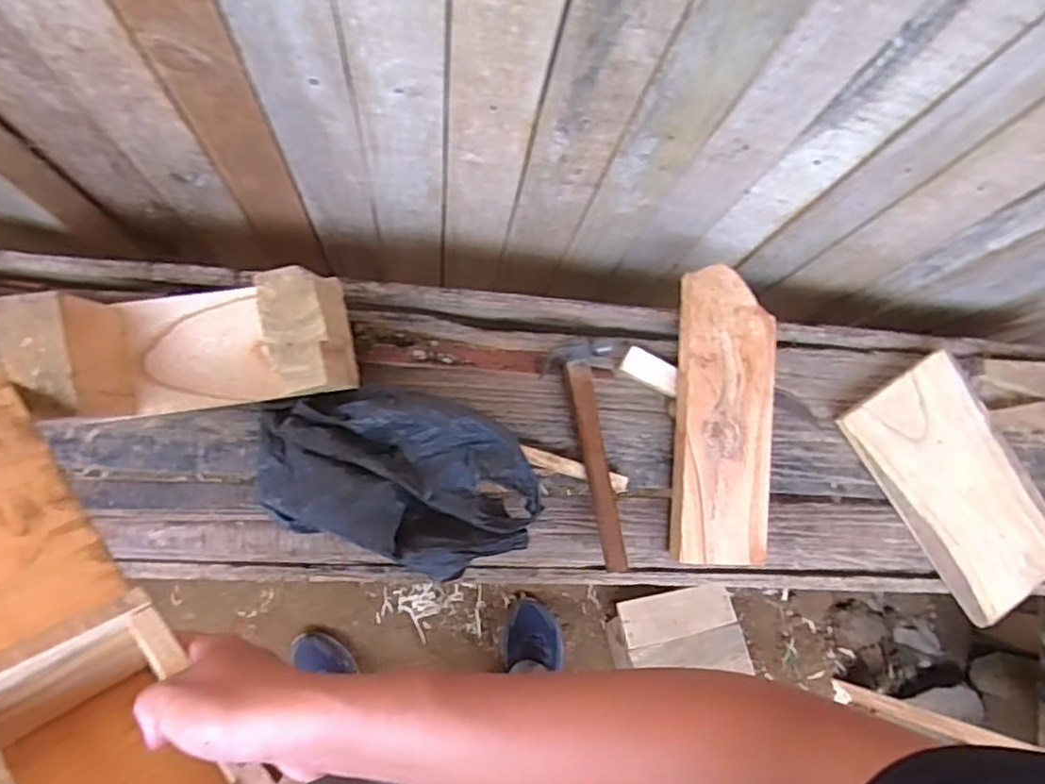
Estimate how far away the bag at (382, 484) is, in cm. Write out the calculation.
Edges: (259, 420), (538, 516)
Actual span: about 29.8 cm
Span in pixels = sqrt((538 - 259)^2 + (516 - 420)^2) = 295 px
Focal length: about 670 px
Distance from the camera = focal length * actual span / span in pixels = 670 * 29.8 / 295 = 67.7 cm
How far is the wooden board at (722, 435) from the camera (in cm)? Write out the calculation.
Edges: (728, 267), (715, 568)
Actual span: about 36.4 cm
Span in pixels = sqrt((728 - 715)^2 + (568 - 267)^2) = 301 px
Distance from the camera = focal length * actual span / span in pixels = 670 * 36.4 / 301 = 81.0 cm
